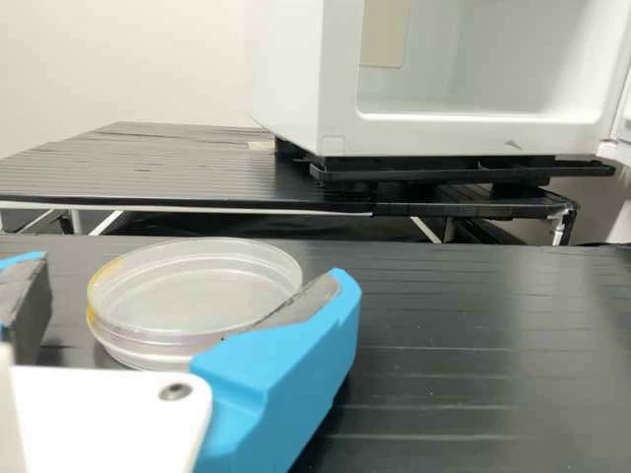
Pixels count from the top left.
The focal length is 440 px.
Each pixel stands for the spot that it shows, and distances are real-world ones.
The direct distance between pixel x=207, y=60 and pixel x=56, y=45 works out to 11.8 inches.
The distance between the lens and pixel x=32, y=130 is 37.5 inches.
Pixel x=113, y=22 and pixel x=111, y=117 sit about 7.4 inches from each other.
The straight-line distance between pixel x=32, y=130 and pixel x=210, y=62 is 16.1 inches.
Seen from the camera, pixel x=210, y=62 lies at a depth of 36.9 inches.
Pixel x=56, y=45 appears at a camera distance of 35.5 inches.
